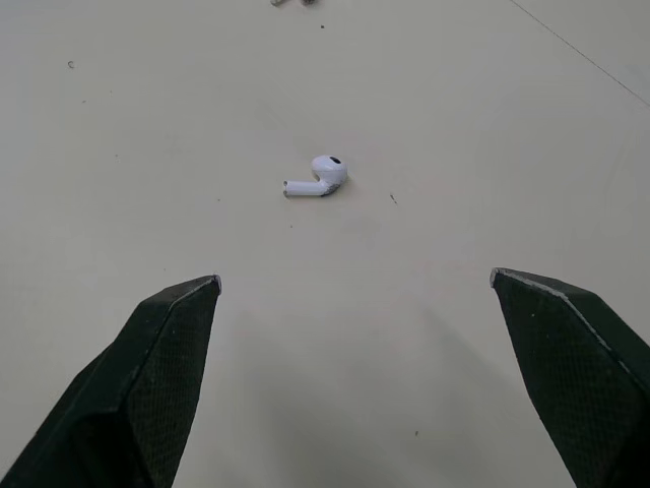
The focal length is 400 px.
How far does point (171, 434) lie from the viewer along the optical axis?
2.73 inches

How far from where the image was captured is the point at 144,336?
0.217 feet

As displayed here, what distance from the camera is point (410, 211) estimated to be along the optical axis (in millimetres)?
184

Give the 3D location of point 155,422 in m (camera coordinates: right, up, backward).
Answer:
(-0.028, -0.029, -0.064)

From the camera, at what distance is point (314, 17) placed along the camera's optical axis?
227 mm

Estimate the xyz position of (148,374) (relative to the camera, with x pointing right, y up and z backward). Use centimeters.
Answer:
(-2.8, -2.0, -6.2)

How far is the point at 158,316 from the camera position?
7.0 cm

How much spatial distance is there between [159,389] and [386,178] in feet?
0.482

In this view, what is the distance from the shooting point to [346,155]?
0.625 ft

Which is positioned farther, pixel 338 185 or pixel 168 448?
pixel 338 185

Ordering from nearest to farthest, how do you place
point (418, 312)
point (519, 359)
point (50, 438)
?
point (50, 438) → point (519, 359) → point (418, 312)

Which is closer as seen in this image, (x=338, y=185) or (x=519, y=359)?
(x=519, y=359)

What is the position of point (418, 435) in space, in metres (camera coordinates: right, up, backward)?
(0.028, -0.057, -0.120)

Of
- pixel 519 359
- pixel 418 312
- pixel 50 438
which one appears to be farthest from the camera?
pixel 418 312

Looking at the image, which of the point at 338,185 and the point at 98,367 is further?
the point at 338,185

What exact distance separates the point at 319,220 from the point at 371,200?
0.087 ft

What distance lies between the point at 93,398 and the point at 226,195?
125 millimetres

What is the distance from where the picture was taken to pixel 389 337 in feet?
0.480

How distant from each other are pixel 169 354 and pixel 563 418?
0.239 ft

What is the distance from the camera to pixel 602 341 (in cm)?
6.3

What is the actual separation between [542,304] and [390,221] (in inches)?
4.12

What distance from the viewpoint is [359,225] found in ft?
0.582
